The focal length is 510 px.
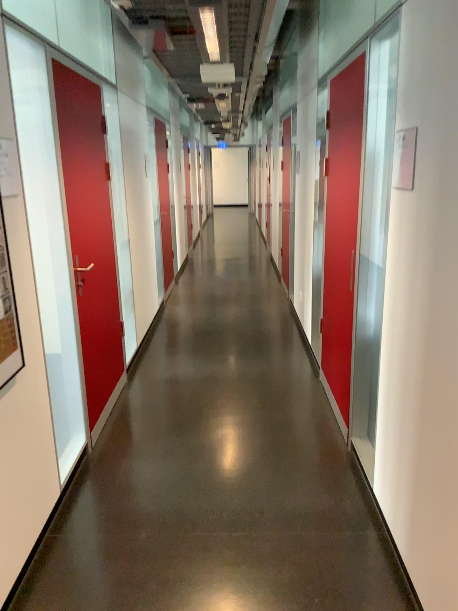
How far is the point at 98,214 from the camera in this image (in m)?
3.20

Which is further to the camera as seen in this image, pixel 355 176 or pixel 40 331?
pixel 355 176

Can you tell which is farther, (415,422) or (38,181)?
(38,181)

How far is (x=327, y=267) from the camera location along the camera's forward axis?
3.21 metres

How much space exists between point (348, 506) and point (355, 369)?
72cm

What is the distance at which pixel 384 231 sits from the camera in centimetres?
241

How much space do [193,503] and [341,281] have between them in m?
1.50

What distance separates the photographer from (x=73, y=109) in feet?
9.30

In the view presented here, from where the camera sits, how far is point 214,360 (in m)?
4.25

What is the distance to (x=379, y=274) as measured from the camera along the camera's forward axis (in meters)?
2.45

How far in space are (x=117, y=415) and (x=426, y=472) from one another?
2.23m

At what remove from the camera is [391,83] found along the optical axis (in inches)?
87.4

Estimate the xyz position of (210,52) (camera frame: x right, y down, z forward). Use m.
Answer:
(-0.10, -1.34, 2.75)

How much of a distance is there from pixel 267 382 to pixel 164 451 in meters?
1.13

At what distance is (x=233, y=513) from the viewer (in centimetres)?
240

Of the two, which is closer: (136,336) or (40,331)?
(40,331)

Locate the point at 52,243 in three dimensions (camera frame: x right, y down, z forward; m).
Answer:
(-0.87, -0.27, 2.50)

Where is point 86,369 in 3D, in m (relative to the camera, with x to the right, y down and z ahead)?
(-0.82, 0.41, 2.93)

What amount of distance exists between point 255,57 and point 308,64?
44cm

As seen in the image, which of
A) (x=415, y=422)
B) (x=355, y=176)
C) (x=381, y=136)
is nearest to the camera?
(x=415, y=422)

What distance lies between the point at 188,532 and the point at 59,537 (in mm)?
585

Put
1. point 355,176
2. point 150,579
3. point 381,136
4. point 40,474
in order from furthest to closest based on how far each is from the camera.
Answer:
point 355,176 → point 381,136 → point 40,474 → point 150,579

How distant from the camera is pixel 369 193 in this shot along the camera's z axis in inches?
103
